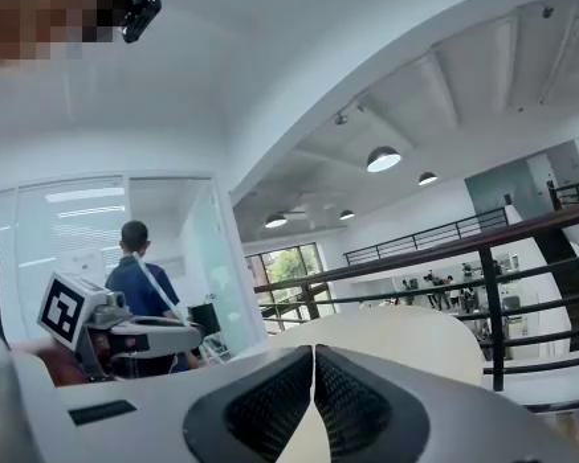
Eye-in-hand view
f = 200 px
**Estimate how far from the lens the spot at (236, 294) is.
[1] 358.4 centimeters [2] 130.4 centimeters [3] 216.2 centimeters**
[3] 216.2 centimeters

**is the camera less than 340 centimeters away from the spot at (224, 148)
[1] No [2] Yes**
[2] Yes

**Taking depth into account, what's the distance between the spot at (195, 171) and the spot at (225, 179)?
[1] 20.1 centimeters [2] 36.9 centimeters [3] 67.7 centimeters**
[2] 36.9 centimeters

